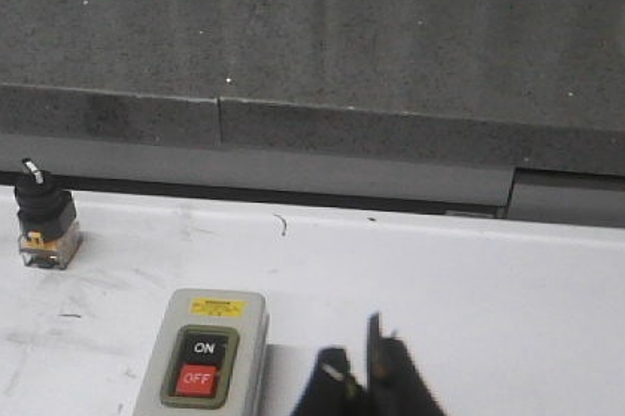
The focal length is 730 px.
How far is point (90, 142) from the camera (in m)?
0.560
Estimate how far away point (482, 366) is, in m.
0.462
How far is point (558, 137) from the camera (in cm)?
52.2
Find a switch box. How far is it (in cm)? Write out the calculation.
Pixel: (197, 403)
Edge pixels: (143, 379), (258, 395)
Apparent span = √((258 − 143)² + (395 − 379)²) = 116 px
True span ≈ 5.9 cm
Distance = focal length × true span / apparent span = 730 × 5.9 / 116 = 37.1 cm
